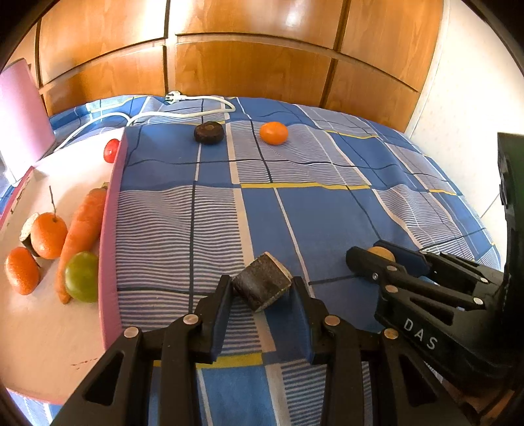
The estimated depth of the dark brown chunk from the camera is 10.3 centimetres.
The segment joining the blue checked bedspread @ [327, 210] and the pink tray @ [109, 229] has a length of 18.9 centimetres.
The width of the dark brown chunk is 2.8 centimetres.
The distance separating the dark round fruit @ [208, 132] and the dark brown chunk @ [263, 282] is roughly 20.8 centimetres.
